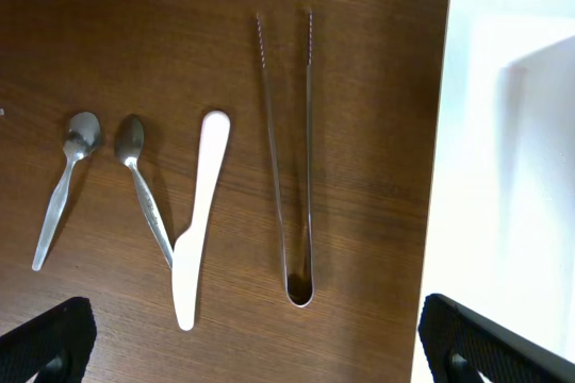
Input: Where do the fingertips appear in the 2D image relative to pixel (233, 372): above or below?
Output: Above
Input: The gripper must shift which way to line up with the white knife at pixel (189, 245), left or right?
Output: Left
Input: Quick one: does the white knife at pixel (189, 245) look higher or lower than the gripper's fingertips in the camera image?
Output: Higher
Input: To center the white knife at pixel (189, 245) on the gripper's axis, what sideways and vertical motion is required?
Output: 56 millimetres left; 87 millimetres down
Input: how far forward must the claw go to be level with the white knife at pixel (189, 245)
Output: 159 millimetres
